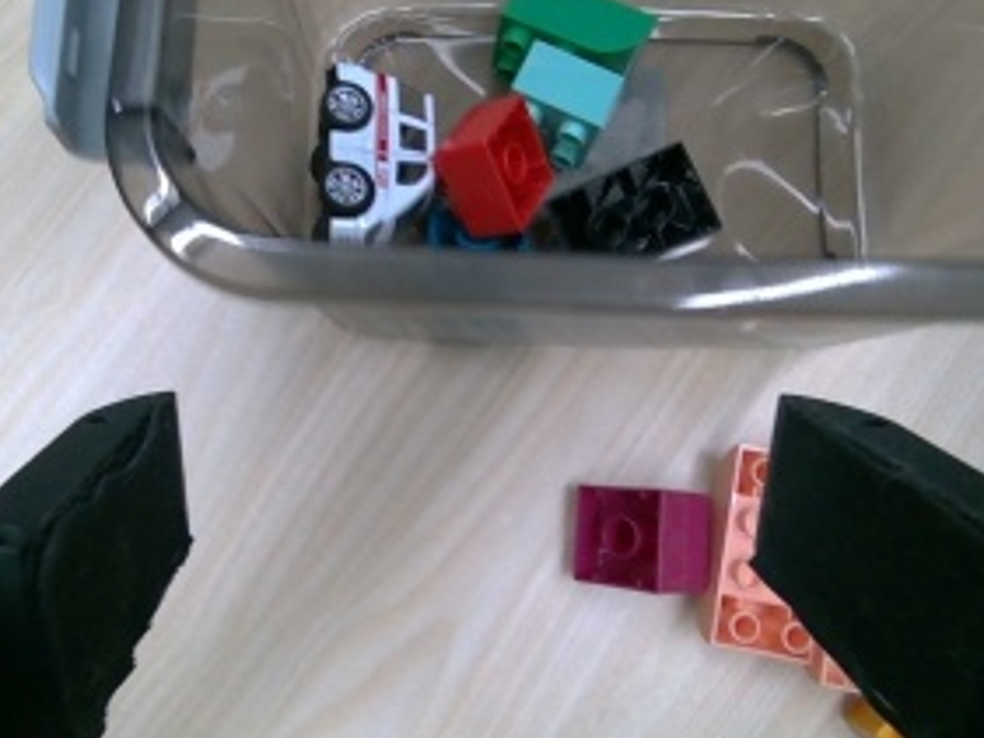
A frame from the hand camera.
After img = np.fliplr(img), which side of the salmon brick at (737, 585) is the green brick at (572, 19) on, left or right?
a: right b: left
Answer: a
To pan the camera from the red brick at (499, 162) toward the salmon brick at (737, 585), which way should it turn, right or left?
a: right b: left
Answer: a
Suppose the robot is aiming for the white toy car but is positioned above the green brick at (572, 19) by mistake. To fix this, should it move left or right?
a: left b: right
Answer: a
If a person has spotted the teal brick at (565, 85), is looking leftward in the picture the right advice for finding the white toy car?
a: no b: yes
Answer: b
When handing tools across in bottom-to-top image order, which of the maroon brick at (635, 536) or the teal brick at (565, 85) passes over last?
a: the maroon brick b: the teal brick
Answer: b
